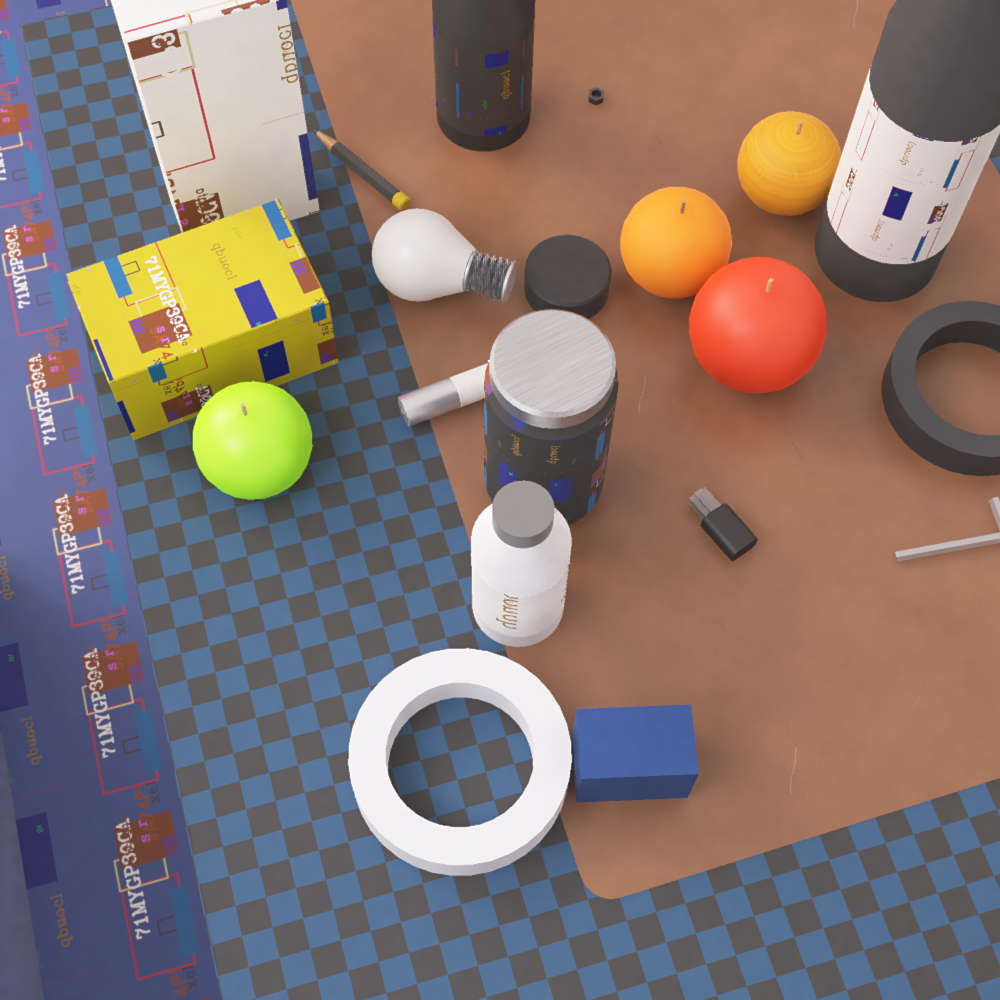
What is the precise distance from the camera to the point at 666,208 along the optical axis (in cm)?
88.9

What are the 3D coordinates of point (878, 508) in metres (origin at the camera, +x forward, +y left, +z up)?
(0.873, -0.214, -0.005)

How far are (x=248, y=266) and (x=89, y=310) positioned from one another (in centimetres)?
9.0

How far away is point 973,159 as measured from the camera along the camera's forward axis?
819mm

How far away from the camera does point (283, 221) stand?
875 millimetres

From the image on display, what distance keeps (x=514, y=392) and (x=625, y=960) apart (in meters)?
0.286

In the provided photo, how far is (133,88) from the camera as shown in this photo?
3.284 feet

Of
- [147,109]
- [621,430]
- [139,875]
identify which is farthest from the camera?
[139,875]

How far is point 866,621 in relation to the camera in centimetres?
84.2

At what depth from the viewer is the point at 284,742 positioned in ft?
2.657

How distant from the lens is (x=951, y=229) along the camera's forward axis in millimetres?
886

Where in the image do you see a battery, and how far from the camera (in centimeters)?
(443,396), 88.2 centimeters

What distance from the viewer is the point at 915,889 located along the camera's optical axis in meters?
0.779

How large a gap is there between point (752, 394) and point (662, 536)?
108 mm

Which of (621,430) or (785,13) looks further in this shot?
(785,13)

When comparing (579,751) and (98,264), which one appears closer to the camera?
(579,751)

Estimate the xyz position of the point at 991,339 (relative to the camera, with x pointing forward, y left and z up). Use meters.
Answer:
(0.912, -0.291, 0.095)

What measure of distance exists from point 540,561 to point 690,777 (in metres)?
0.131
